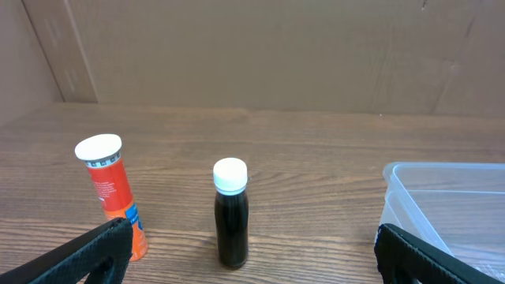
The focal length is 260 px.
Compared with the jaws, the orange bottle located at (112, 196) is off to the left.
In the gripper's forward direction, the gap from the tips to the orange bottle located at (112, 196) measures 0.105 m.
The sideways correction needed to align the end effector with the black bottle located at (233, 212) is 0.017 m left.
Depth-wise, along the approach, the black bottle located at (233, 212) lies in front of the fingers by 0.100 m.
